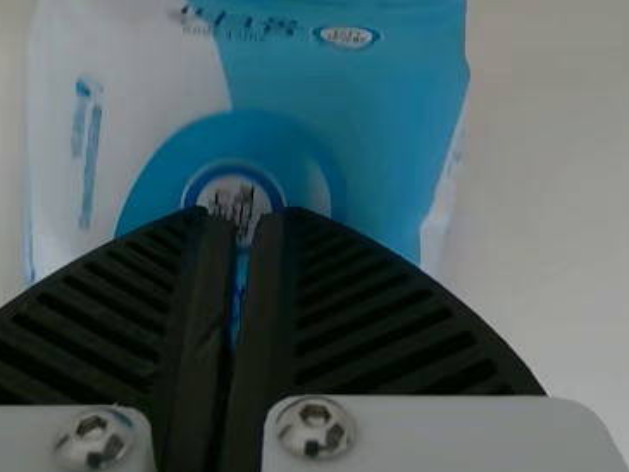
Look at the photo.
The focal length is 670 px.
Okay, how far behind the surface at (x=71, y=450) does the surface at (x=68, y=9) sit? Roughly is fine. I'd say 5 centimetres.
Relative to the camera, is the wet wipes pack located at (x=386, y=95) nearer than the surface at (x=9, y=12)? yes
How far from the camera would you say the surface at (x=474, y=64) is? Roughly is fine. The camera is 16 centimetres from the surface at (x=474, y=64).
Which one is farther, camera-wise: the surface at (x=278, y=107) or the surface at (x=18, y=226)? The surface at (x=18, y=226) is further away.
